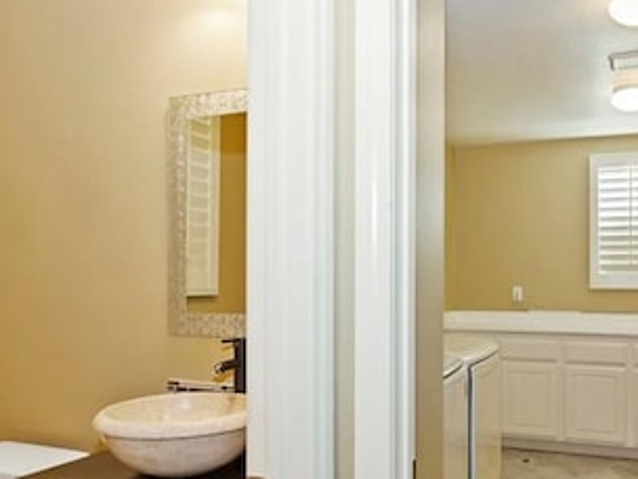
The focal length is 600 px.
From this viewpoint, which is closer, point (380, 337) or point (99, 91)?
point (380, 337)

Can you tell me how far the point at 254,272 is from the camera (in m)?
1.04

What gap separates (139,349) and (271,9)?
48.3 inches

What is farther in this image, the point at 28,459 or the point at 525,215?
the point at 525,215

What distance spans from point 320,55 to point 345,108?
0.30 ft

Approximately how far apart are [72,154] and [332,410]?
1468mm

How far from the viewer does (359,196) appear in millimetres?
1027

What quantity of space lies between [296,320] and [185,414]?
26.8 inches

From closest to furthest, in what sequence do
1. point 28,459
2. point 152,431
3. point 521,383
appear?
1. point 152,431
2. point 28,459
3. point 521,383

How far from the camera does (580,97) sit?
352 cm

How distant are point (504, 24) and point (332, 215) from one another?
190 centimetres

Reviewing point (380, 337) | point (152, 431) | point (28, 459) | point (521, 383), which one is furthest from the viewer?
point (521, 383)

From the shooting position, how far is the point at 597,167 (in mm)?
4465

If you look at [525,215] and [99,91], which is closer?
[99,91]

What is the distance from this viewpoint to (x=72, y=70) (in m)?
2.13

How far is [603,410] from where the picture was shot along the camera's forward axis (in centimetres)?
392

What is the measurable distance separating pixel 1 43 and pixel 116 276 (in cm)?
93

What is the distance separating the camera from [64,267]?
6.88 ft

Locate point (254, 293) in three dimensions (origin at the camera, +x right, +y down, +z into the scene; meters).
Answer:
(-0.10, 0.10, 1.04)

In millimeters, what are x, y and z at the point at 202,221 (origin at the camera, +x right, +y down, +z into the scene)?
(-335, -43, 1889)

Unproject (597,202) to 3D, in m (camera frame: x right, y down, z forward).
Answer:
(2.16, -0.28, 4.43)

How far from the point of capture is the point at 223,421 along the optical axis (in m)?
1.25

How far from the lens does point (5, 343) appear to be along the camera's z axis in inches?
87.4
